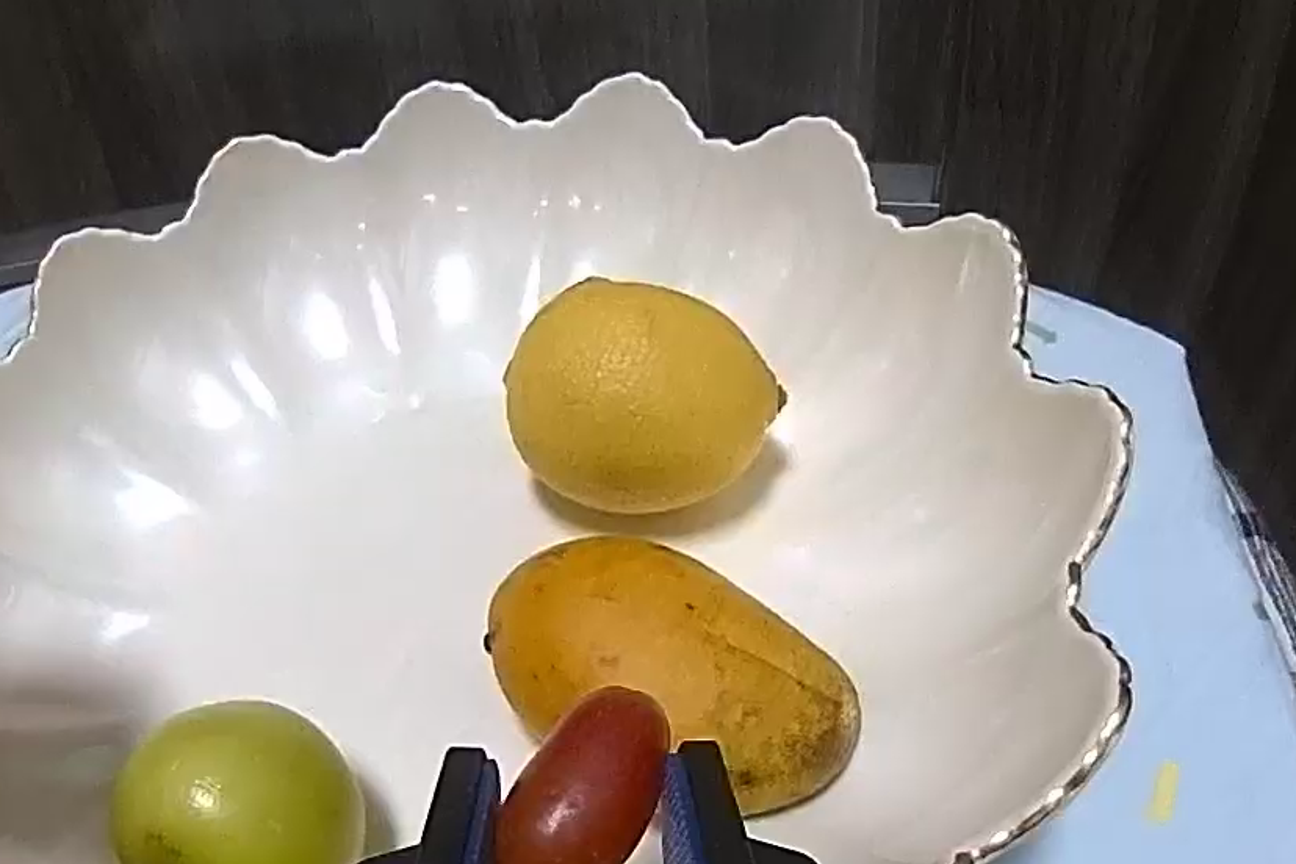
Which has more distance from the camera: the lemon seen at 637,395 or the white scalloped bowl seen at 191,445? the white scalloped bowl
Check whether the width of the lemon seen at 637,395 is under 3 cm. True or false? false
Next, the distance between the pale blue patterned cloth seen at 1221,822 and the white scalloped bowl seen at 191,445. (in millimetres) ~282 mm
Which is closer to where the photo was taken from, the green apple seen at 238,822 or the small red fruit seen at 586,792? the small red fruit
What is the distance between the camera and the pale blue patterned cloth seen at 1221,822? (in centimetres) ~16.5 cm
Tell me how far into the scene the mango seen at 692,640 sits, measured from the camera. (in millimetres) ~176 mm
